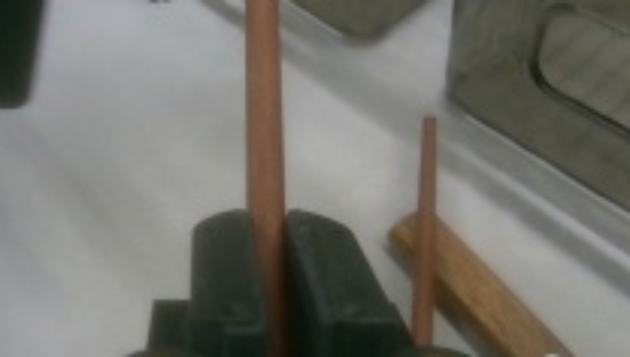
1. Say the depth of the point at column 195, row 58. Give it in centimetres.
27.8 cm
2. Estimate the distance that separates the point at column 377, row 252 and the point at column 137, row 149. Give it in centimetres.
10.1 cm
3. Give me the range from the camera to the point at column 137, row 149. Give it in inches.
9.9 in
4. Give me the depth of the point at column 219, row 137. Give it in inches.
9.9 in
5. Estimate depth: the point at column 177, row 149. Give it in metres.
0.250 m
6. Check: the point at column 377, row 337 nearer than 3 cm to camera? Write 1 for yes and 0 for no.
0
